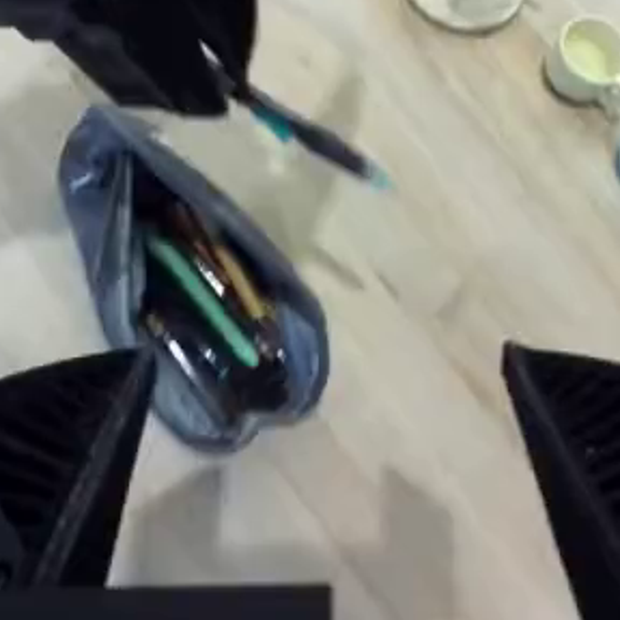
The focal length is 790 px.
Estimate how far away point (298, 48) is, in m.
0.576
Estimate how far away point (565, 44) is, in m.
0.577
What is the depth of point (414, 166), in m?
0.568
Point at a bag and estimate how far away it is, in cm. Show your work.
Pixel: (130, 186)
Edge pixels: (82, 121), (281, 423)
Apparent span = sqrt((281 - 82)^2 + (423 - 121)^2) = 362 px
Real span ≈ 22.0 cm
Depth = focal length * real span / apparent span = 790 * 22.0 / 362 = 48.0 cm
